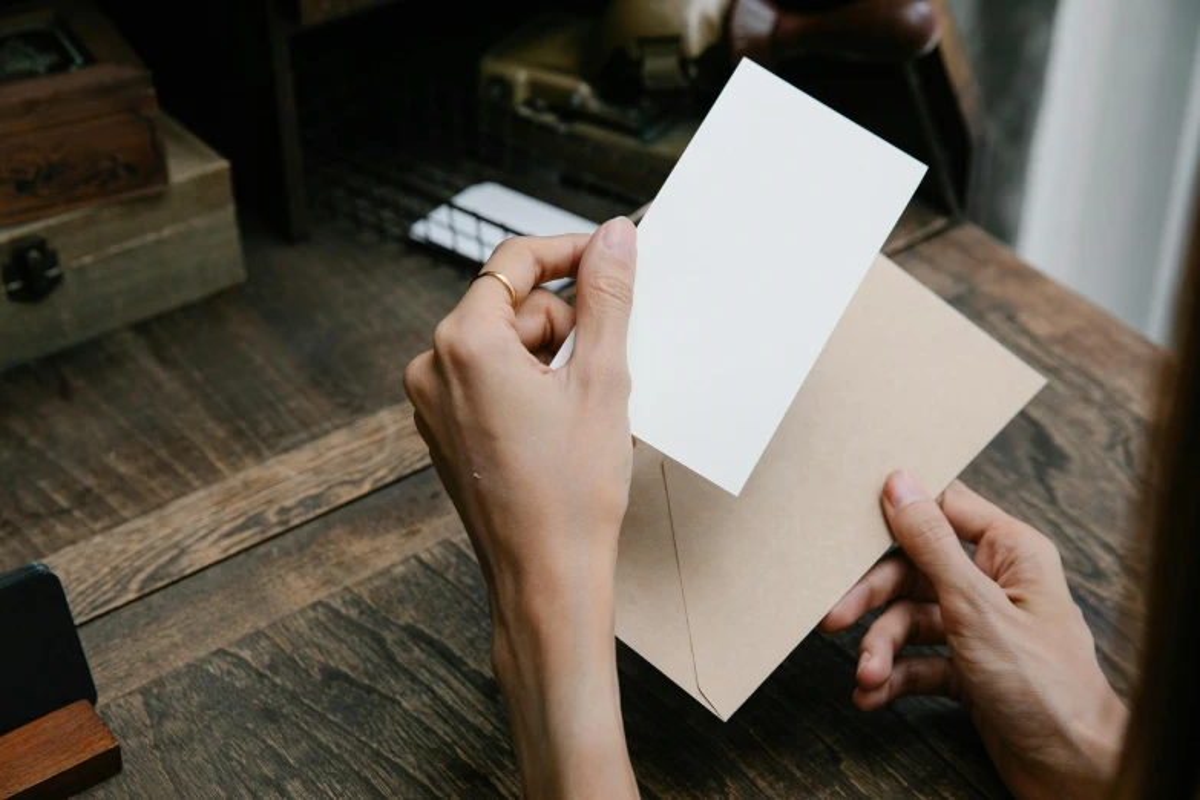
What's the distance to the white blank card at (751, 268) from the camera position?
68.2cm
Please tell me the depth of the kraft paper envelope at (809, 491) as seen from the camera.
70.7cm
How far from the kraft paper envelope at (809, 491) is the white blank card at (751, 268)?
9.2cm
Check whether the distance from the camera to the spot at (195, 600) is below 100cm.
yep
